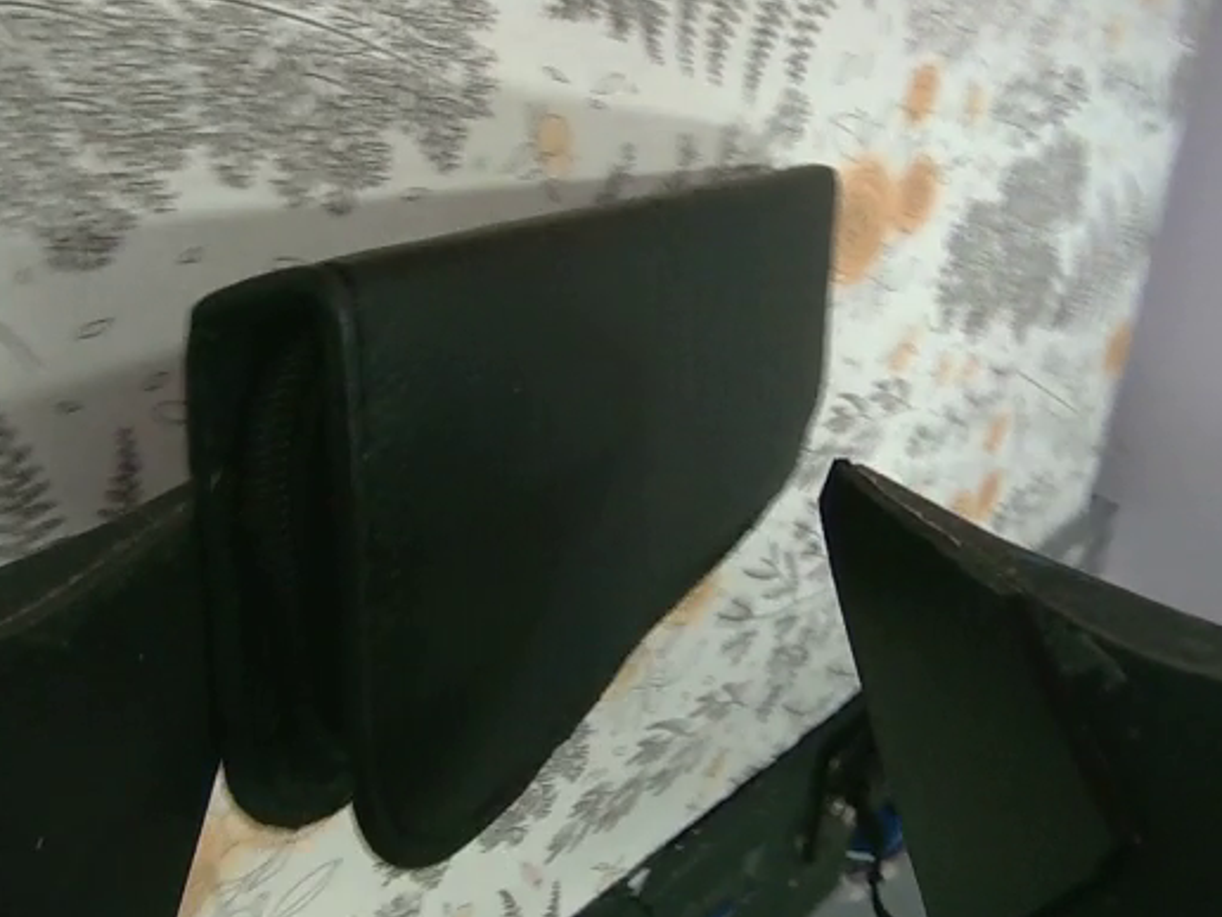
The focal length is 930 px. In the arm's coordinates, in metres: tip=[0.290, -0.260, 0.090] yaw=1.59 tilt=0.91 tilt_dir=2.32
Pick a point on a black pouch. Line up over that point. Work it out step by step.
Black pouch: pixel (477, 449)
Going straight down, the gripper lands at: (505, 459)
Error right in the picture: about -0.006 m
Error up in the picture: about 0.004 m
Picture right, in the arm's axes = (cos(yaw), sin(yaw)) = (cos(1.59), sin(1.59)) = (-0.019, 1.000)
Picture up, in the arm's axes = (-sin(yaw), cos(yaw)) = (-1.000, -0.019)
Move = error right * picture right + error up * picture up = -0.006 * (-0.019, 1.000) + 0.004 * (-1.000, -0.019) = (-0.004, -0.006) m
Goal = tip + move = (0.290, -0.260) + (-0.004, -0.006) = (0.286, -0.266) m
Length of the move = sqrt((-0.004)^2 + (-0.006)^2) = 0.007 m
Already lined up (within 0.02 m)? 0.007 < 0.02, so yes
